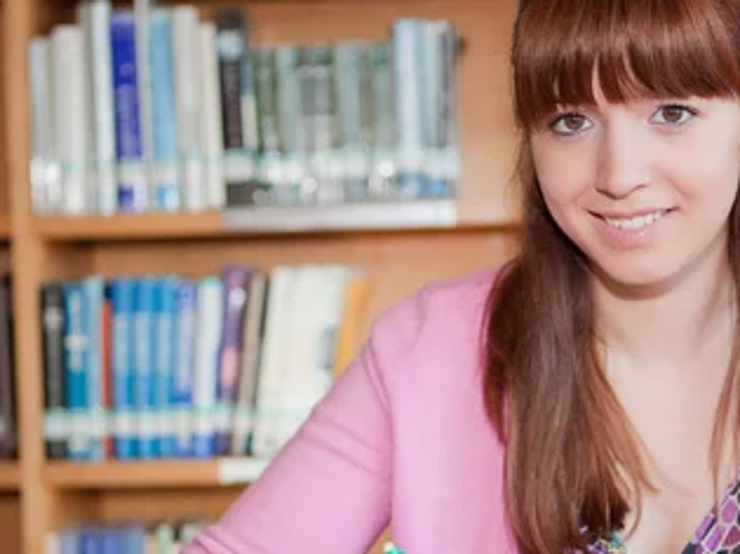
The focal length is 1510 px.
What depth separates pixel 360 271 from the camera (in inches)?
110

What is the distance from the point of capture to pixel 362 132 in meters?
2.50

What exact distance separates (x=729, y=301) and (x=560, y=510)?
0.27 metres

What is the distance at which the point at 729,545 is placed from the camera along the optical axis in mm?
1318

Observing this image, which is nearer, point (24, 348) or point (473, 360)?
point (473, 360)

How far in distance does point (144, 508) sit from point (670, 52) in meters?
1.88

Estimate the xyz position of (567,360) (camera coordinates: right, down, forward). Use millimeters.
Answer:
(183, 77, 1390)

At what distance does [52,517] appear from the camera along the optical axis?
2557mm

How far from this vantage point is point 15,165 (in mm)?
2504

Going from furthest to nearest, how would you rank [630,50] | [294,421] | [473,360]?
1. [294,421]
2. [473,360]
3. [630,50]

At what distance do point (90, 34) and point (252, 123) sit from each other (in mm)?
308

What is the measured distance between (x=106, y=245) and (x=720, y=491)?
1.75m

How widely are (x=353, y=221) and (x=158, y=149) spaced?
1.15 feet

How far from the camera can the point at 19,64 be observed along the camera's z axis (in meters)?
2.53

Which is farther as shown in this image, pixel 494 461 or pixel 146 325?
pixel 146 325

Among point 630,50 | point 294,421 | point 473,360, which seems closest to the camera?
point 630,50

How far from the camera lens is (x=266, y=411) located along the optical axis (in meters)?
2.49

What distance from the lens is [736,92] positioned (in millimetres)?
1273

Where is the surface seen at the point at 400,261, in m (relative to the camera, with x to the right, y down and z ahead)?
(0.06, -0.03, 2.83)

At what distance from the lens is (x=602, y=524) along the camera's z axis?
4.35ft

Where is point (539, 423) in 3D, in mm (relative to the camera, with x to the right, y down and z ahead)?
(153, 133, 1356)

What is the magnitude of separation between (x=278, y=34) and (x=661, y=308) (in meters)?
1.53

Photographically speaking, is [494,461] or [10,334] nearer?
[494,461]
